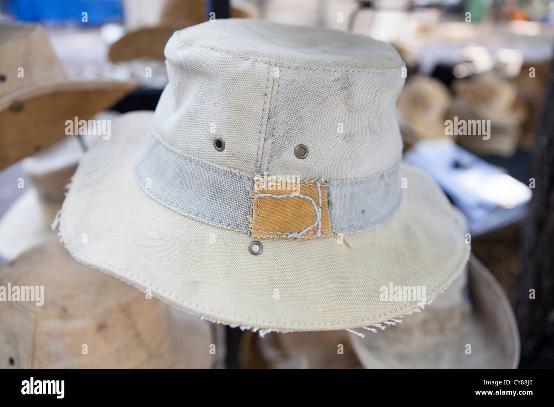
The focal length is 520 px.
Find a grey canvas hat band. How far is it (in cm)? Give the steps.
Location: (234, 189)
Endpoints: (137, 178), (398, 206)
Size in the image = sqrt((398 - 137)^2 + (206 - 178)^2) = 262 px
True size: about 20.1 cm
Depth = focal length * true size / size in the image = 520 * 20.1 / 262 = 39.9 cm
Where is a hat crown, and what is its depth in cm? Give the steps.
Location: (281, 98)
Endpoints: (168, 85), (393, 114)
Size in the image = sqrt((393 - 168)^2 + (114 - 85)^2) = 227 px
True size: about 16.6 cm
Depth = focal length * true size / size in the image = 520 * 16.6 / 227 = 38.0 cm
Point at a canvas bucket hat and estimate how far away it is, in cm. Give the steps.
Location: (267, 185)
Endpoints: (79, 165), (455, 213)
Size in the image = sqrt((455 - 79)^2 + (213 - 165)^2) = 379 px
True size: about 28.1 cm
Depth = focal length * true size / size in the image = 520 * 28.1 / 379 = 38.6 cm
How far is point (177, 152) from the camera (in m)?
0.396
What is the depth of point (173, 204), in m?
0.397
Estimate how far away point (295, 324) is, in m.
0.358
